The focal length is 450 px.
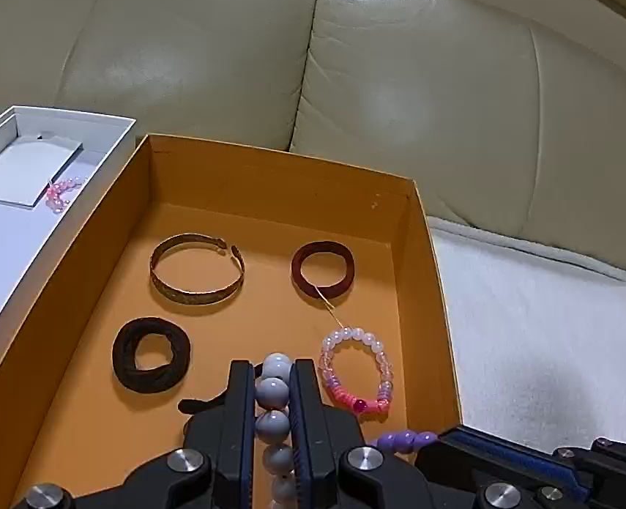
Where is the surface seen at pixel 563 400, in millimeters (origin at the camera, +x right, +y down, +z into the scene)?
(182, 102, 275)

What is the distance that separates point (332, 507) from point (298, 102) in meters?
0.42

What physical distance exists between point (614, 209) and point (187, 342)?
0.48 m

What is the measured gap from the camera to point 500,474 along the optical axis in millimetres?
117

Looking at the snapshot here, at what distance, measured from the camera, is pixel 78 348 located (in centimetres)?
22.4

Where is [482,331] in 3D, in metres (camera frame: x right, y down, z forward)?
(0.126, 0.056, 0.314)

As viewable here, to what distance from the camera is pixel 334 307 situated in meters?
0.29

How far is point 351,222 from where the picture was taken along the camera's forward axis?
1.114ft

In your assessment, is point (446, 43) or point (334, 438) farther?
point (446, 43)

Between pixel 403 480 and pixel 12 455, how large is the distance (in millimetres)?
179

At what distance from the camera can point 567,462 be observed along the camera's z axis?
0.12m

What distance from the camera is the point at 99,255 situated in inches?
9.62

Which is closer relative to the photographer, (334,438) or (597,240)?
(334,438)

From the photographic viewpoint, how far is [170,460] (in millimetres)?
75

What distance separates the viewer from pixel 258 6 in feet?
1.39

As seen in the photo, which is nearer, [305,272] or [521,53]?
[305,272]

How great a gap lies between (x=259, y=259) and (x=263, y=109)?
19.3 centimetres

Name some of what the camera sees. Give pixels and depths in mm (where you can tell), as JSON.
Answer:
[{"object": "black fabric hair tie", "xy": [151, 354]}, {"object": "orange cardboard tray", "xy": [419, 223], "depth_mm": 291}, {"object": "pale grey-white round-bead bracelet", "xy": [274, 444]}]
